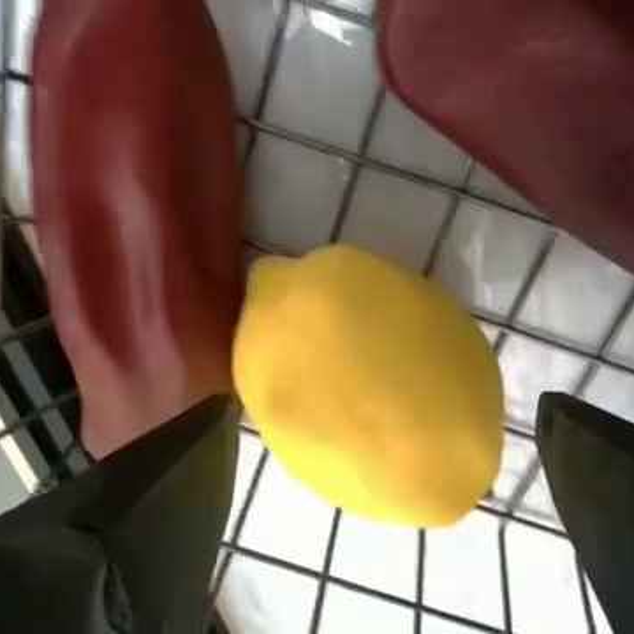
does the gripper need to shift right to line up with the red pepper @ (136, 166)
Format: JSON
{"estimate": false}
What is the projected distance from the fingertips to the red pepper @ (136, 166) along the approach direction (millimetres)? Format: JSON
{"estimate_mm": 24}
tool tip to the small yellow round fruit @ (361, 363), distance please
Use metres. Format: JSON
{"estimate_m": 0.015}
